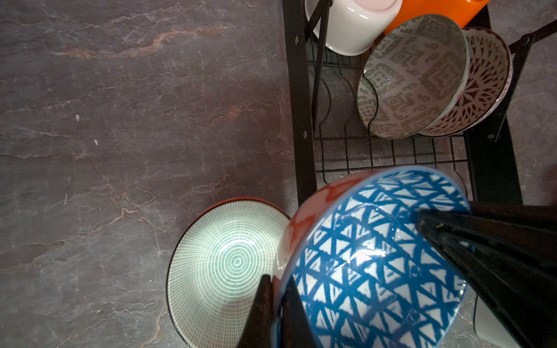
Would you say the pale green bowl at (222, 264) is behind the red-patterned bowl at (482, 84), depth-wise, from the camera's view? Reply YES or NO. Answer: NO
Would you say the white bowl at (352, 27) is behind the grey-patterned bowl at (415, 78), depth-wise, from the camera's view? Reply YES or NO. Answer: NO
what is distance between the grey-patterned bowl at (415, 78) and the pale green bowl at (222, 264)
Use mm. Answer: I get 305 millimetres.
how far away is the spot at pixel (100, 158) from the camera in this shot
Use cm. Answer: Depth: 20.1 centimetres.
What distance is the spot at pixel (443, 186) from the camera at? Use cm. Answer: It's roughly 9.4 centimetres from the lens.
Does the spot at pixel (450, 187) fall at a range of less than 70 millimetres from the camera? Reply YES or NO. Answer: NO
